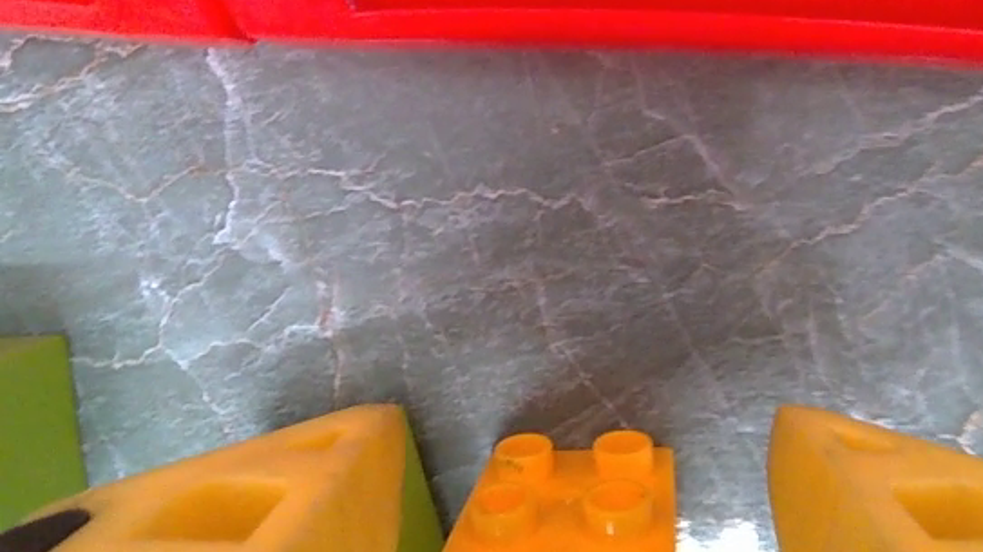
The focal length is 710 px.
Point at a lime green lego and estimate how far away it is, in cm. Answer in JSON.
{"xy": [42, 464], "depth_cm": 12.2}
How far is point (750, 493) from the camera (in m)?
0.119
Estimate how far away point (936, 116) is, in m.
0.111
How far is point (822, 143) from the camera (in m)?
0.113
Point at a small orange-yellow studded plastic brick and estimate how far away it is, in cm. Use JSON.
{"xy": [565, 531], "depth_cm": 9.6}
